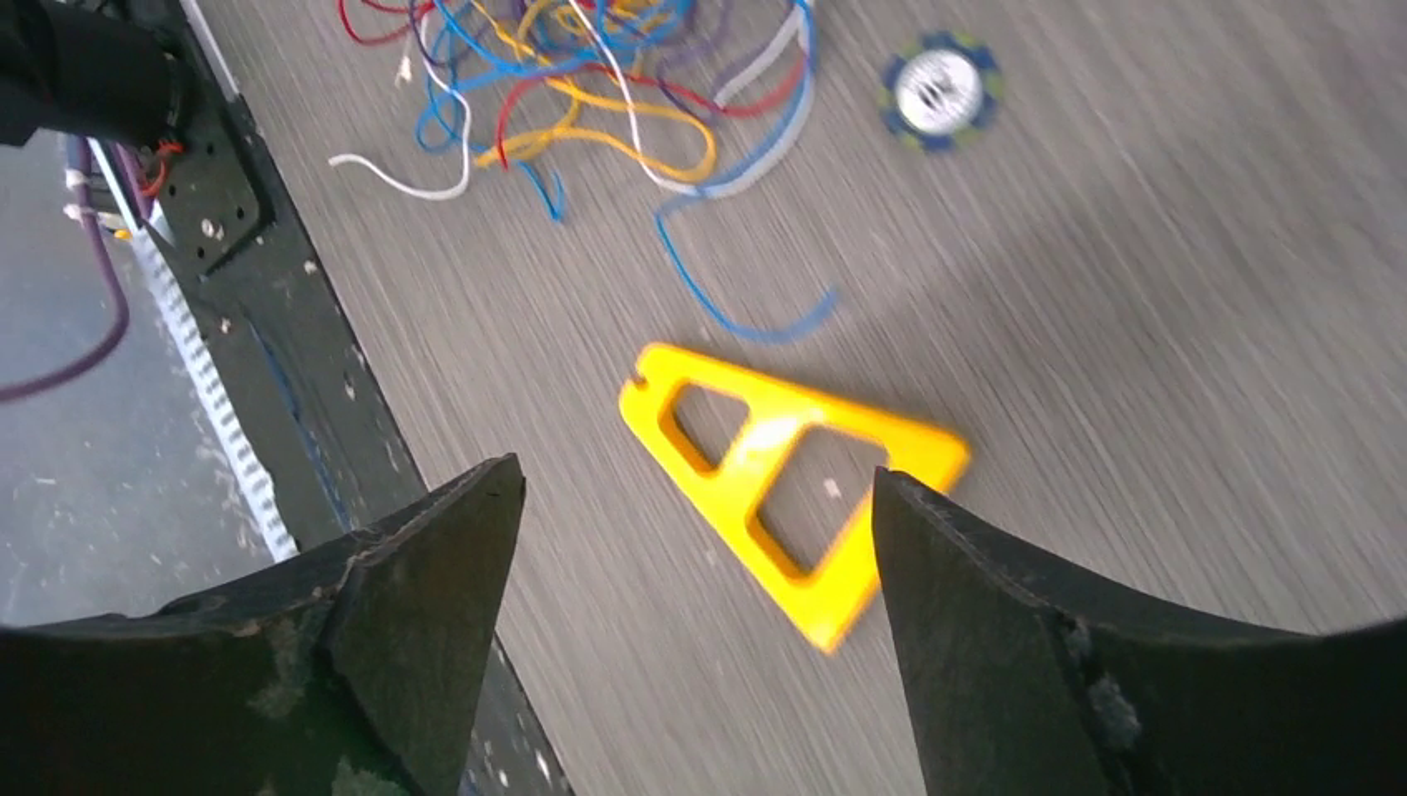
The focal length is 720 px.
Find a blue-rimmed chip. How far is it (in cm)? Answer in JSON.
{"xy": [939, 95], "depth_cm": 25.0}
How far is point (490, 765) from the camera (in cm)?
36.9
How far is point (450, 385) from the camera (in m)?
0.35
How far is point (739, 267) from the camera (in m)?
0.29
